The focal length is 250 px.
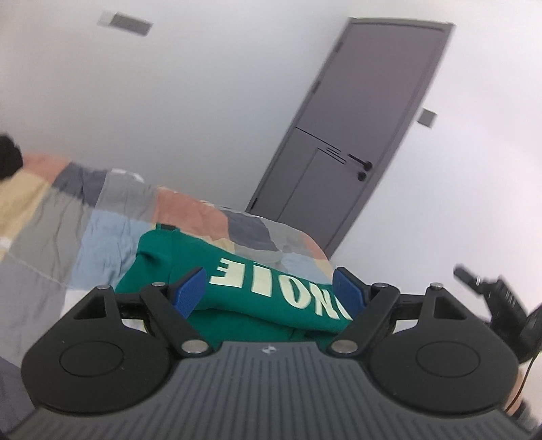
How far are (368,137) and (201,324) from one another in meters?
1.298

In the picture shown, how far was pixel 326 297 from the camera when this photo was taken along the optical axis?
1.779 feet

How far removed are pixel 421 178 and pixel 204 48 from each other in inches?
58.06

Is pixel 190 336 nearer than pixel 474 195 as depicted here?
Yes

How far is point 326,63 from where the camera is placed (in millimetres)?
1694

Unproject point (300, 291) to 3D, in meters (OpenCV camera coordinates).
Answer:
(0.065, 0.158, 0.505)

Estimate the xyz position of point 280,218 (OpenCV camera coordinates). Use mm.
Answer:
(77, 23, 1775)

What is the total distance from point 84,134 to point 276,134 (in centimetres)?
141.7

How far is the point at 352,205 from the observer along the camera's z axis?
131.7 centimetres

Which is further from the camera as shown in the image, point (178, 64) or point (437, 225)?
point (178, 64)

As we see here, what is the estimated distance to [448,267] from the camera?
0.843m

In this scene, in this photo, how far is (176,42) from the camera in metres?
1.229

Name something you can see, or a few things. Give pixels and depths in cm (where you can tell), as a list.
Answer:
- grey door (355, 135): 138.0 cm
- green sweatshirt (237, 305): 38.5 cm
- bed (51, 220)

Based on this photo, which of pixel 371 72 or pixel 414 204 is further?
pixel 371 72

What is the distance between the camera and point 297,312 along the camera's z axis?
43.7 centimetres

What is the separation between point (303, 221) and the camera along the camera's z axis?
1.587 meters

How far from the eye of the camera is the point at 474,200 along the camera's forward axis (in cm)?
79.4

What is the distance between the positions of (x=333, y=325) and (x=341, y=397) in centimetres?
45.6
